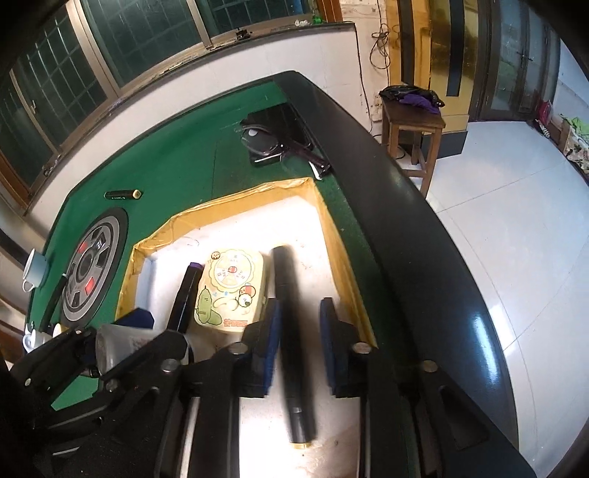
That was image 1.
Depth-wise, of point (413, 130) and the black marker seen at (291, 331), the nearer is the black marker seen at (291, 331).
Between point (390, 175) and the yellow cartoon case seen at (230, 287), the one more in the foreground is the yellow cartoon case seen at (230, 287).
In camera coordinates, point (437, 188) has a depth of 1088 mm.
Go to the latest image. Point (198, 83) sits 856 mm from the camera.
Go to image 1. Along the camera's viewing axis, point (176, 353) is 101 mm out.
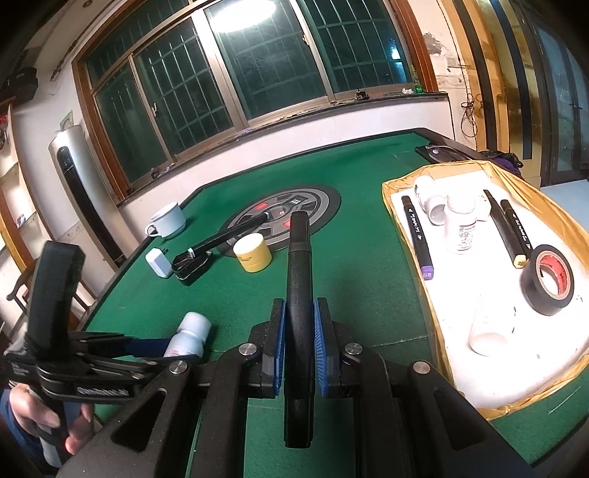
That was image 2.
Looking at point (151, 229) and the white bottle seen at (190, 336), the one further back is point (151, 229).
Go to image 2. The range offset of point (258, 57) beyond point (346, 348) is 1009 mm.
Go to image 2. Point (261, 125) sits 1247 mm from the camera.
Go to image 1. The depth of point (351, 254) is 178 mm.
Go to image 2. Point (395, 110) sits 1093 mm from the camera.
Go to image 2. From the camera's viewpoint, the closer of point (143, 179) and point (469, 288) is point (469, 288).
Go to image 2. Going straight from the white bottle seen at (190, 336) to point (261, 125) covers 1368 mm.
